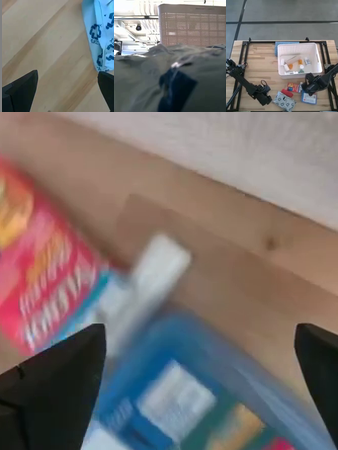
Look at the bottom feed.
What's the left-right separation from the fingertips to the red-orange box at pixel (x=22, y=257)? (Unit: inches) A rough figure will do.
4 inches to the left, roughly.
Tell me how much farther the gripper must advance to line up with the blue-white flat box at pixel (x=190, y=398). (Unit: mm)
I'd say 46 millimeters.
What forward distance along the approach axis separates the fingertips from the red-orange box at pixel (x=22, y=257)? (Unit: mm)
93 millimeters.
